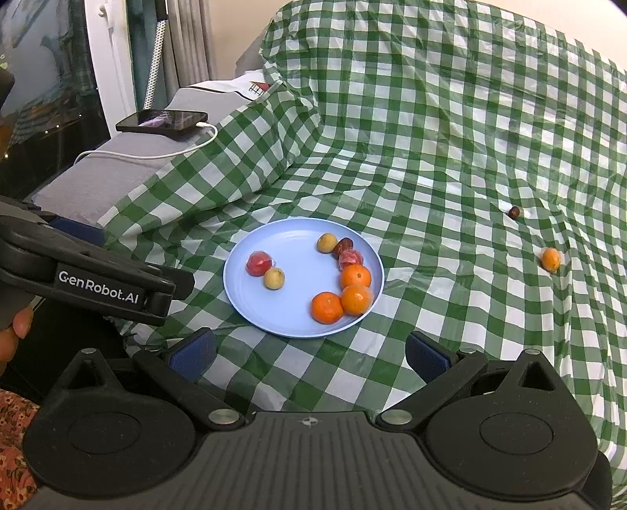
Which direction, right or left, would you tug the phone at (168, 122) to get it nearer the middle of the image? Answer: Right
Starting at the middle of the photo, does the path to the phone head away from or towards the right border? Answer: Away from
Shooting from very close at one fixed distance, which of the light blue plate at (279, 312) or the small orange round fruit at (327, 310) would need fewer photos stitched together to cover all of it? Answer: The small orange round fruit
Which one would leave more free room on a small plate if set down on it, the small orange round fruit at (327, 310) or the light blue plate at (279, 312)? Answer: The small orange round fruit
